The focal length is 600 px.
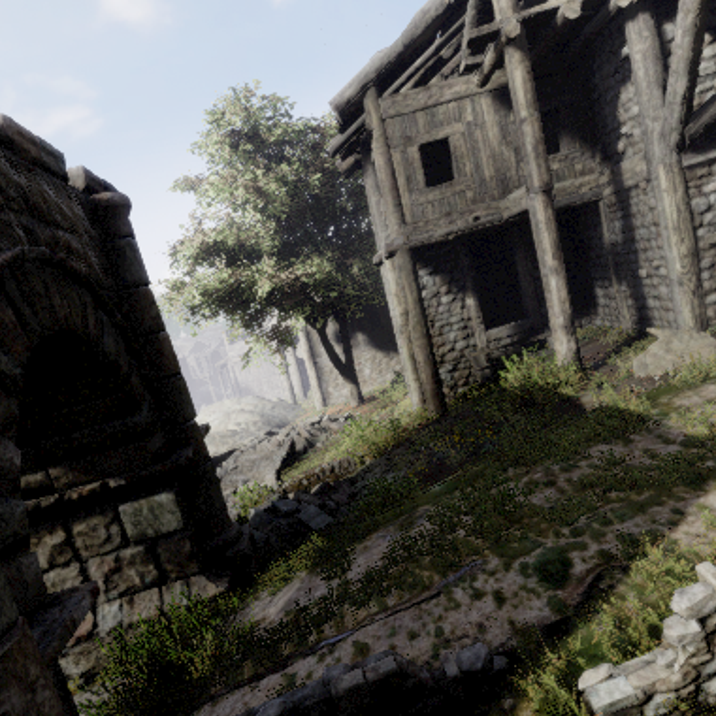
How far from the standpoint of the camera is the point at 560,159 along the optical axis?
1323 cm

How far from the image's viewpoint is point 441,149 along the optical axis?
1788 cm

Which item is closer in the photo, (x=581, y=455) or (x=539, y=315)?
(x=581, y=455)

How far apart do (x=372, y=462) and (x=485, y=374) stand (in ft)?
14.2

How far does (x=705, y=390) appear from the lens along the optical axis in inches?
286

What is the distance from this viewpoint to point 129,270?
7.96m

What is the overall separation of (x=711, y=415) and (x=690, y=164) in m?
6.05

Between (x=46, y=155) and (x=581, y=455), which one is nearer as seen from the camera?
(x=46, y=155)

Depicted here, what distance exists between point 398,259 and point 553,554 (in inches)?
370

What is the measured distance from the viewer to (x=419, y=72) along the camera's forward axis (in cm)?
1514

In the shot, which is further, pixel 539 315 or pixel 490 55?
pixel 539 315

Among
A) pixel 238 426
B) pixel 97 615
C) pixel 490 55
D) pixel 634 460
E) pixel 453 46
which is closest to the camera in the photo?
pixel 634 460

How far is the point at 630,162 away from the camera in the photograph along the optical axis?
11678 mm

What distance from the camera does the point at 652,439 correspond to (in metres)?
6.58

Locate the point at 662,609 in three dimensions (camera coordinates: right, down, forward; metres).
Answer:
(2.02, 1.67, 3.85)

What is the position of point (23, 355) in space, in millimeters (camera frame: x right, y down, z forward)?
(-2518, -10, 4633)

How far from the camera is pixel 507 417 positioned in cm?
1079

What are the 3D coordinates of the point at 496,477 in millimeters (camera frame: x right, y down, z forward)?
(1674, 1452, 7146)

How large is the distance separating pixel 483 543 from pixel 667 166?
822cm

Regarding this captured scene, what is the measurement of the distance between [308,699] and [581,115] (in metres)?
13.1

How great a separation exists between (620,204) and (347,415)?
46.5 feet

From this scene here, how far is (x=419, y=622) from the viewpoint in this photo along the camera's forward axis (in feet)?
16.4

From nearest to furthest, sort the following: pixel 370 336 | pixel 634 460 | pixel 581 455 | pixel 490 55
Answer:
1. pixel 634 460
2. pixel 581 455
3. pixel 490 55
4. pixel 370 336
